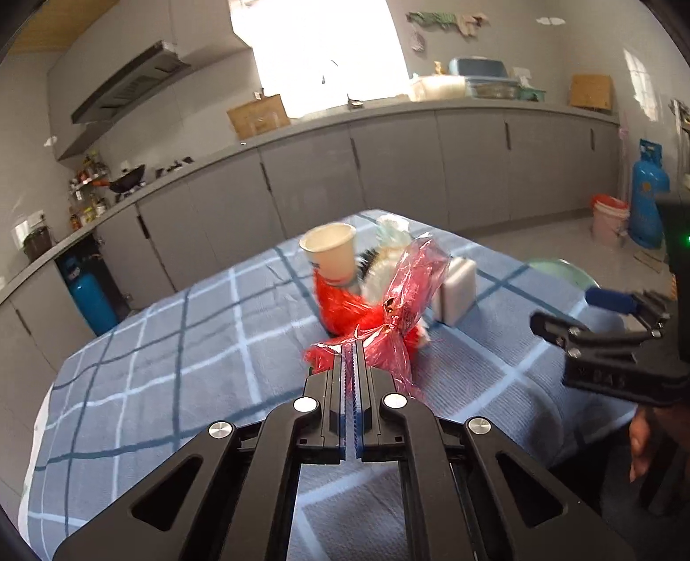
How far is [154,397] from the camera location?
263mm

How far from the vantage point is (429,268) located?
0.169 m

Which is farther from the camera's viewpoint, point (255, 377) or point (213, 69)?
point (213, 69)

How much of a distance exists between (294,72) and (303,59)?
0.111 m

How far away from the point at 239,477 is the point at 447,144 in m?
1.404

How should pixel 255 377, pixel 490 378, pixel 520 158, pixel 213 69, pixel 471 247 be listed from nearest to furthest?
pixel 490 378
pixel 255 377
pixel 471 247
pixel 520 158
pixel 213 69

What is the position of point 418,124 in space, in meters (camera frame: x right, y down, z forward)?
(0.345, -0.728, 1.097)

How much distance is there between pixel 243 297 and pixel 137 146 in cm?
207.2

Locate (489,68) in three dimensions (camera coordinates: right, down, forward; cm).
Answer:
(92.8, -135.4, 116.3)

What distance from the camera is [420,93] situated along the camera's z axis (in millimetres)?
1097

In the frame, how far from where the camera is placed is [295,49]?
4.183ft

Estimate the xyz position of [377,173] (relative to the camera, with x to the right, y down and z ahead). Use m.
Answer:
(0.155, -0.505, 1.219)

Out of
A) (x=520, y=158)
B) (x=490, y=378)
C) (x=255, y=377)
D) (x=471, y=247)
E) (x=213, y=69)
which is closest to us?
(x=490, y=378)

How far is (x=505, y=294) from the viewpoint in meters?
0.290

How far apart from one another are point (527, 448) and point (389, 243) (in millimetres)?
279

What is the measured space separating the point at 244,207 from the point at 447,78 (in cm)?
120.4

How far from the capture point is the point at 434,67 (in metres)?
1.350

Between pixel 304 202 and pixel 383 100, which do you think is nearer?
pixel 304 202

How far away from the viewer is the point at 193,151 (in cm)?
155.7

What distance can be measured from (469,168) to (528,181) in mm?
421

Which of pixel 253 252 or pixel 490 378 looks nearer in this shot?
pixel 490 378

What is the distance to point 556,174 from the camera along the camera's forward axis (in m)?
1.198

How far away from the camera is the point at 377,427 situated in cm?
6.8
